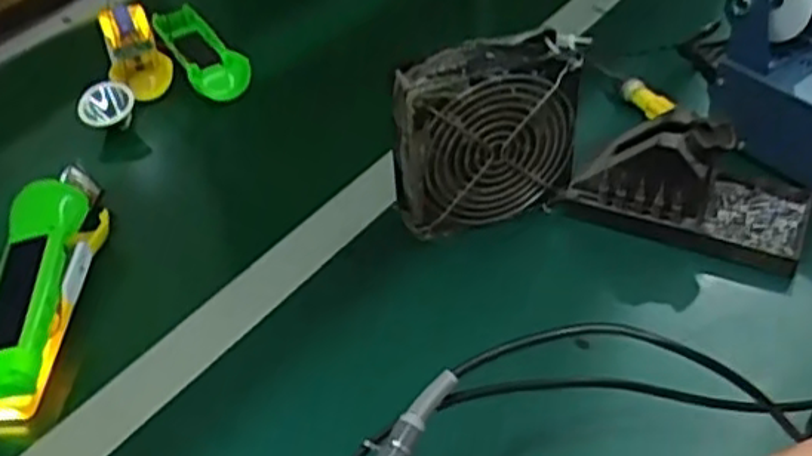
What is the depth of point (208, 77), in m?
0.776
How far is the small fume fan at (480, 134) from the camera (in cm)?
57.0
